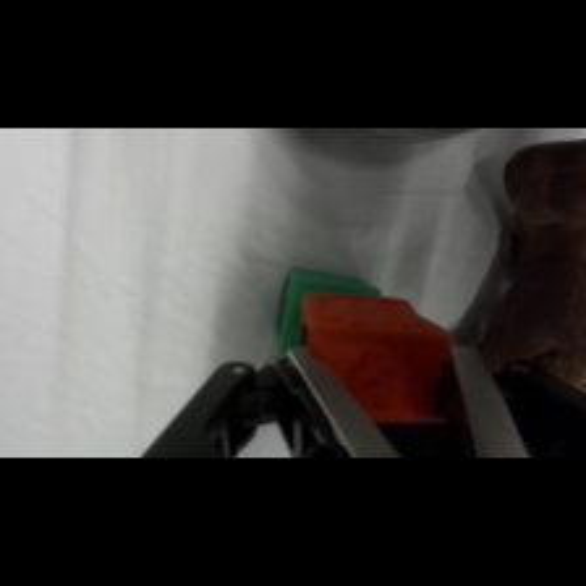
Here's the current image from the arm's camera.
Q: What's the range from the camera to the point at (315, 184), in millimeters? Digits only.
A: 223
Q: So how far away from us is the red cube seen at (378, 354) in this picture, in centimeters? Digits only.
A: 11.3
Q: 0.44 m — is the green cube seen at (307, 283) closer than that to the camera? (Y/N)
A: Y
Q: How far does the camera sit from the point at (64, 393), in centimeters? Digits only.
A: 24.3
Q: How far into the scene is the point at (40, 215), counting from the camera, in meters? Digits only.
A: 0.221
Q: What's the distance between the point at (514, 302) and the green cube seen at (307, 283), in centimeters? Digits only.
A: 13.5
